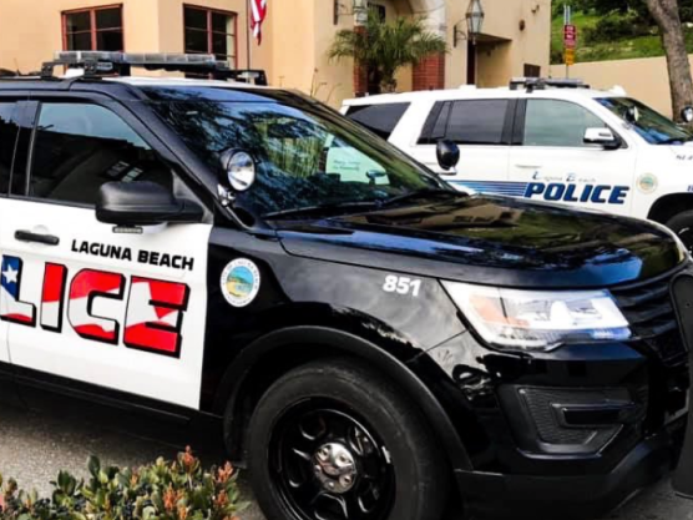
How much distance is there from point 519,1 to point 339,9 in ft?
32.7

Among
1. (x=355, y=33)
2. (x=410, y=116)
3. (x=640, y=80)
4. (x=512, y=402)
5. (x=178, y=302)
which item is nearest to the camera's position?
(x=512, y=402)

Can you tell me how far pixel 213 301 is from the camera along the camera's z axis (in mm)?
3383

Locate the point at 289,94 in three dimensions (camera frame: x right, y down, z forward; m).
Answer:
(-0.29, -0.86, 4.59)

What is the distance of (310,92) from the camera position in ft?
46.4

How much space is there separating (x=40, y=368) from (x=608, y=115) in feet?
20.4

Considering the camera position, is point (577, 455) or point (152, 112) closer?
point (577, 455)

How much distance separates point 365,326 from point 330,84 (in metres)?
12.2

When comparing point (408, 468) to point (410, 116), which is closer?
point (408, 468)

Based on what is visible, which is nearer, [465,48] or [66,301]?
[66,301]

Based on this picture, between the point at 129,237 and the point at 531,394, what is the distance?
66.6 inches

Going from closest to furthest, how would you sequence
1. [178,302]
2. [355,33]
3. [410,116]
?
[178,302] < [410,116] < [355,33]

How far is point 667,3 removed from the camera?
19.4m

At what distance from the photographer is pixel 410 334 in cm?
299

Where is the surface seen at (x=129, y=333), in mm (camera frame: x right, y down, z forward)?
(-877, 296, 3584)

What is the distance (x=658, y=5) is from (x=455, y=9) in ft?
14.7

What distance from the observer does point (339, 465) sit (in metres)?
3.20

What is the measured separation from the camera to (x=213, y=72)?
4.81 metres

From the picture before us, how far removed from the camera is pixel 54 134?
157 inches

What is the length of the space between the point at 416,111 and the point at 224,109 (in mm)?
5383

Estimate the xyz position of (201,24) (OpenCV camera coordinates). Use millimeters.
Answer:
(-2183, -3544, 13256)

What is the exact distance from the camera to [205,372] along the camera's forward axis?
11.2 feet

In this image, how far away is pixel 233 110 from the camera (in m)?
4.04
